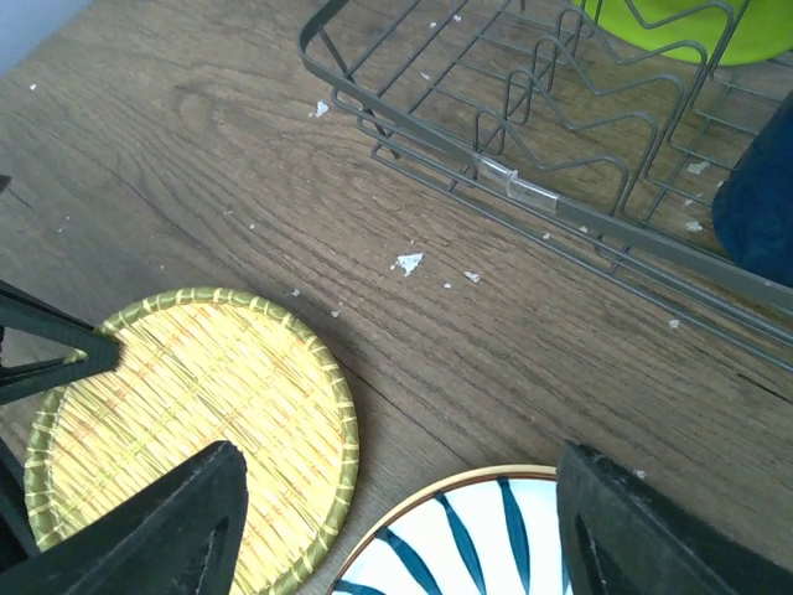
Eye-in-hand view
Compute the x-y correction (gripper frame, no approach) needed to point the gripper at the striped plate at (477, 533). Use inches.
Right by 1.4 inches and down by 4.8 inches
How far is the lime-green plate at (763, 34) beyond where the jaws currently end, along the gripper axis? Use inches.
9.7 inches
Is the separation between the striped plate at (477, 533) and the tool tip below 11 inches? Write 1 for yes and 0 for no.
1
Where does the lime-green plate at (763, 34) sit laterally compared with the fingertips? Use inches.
Right by 8.2 inches
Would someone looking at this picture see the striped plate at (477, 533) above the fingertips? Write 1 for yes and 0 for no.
0
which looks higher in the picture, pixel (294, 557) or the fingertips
The fingertips
